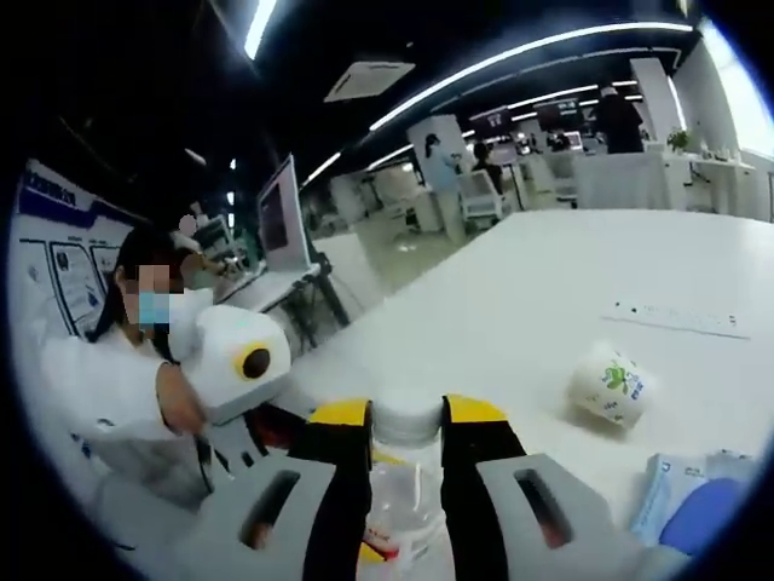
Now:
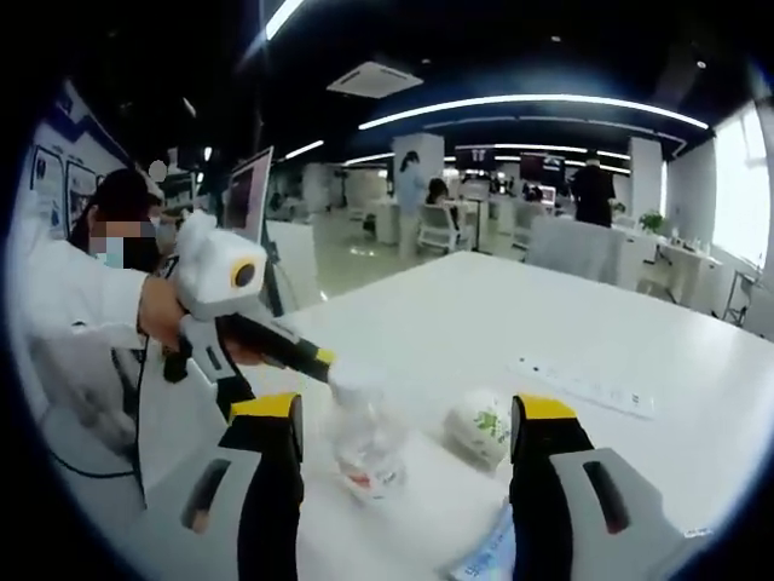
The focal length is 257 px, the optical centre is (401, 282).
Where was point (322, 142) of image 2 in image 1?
[339, 153]
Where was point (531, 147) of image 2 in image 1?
[542, 98]
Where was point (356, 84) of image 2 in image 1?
[351, 87]
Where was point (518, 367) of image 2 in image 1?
[615, 312]
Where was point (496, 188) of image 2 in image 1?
[521, 149]
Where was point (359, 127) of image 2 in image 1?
[370, 128]
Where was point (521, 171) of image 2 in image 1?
[541, 124]
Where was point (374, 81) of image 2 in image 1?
[368, 80]
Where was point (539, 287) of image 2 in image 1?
[603, 228]
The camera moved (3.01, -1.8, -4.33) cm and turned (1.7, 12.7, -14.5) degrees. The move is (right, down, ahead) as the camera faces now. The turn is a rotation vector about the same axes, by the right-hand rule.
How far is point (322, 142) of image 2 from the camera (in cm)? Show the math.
In image 1: (339, 153)
Lens distortion: too large to triangulate
Estimated depth: about 431.6 cm
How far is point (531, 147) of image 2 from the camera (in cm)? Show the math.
In image 1: (542, 98)
Lens distortion: too large to triangulate
Estimated depth: about 391.3 cm
